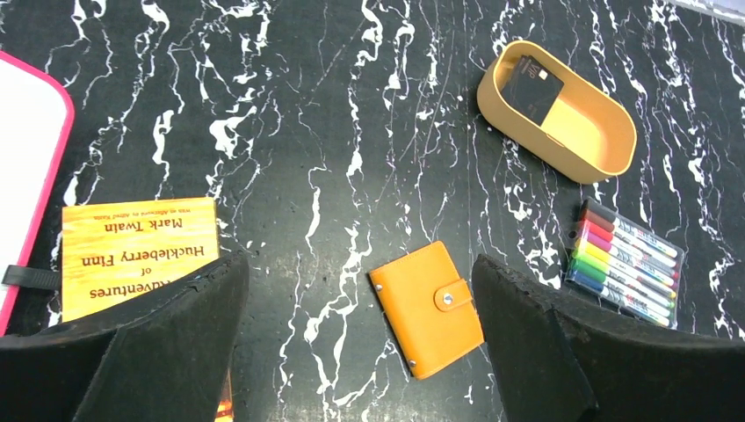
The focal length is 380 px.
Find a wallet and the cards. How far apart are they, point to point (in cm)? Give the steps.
Wallet: at (428, 308), depth ≈ 34.5 cm
Cards: at (531, 86), depth ≈ 42.5 cm
Offset in the image plane ≈ 26.3 cm
Depth offset = 42.5 − 34.5 = 8.0 cm
Straight-line distance = √(offset in the image plane² + depth offset²) = √(26.3² + 8.0²) = 27.5 cm
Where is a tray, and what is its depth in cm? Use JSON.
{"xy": [607, 149], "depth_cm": 46.0}
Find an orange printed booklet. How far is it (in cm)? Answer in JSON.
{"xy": [133, 251], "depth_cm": 28.6}
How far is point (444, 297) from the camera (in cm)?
34.8
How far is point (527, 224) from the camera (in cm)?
41.6
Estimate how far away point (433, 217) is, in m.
0.39
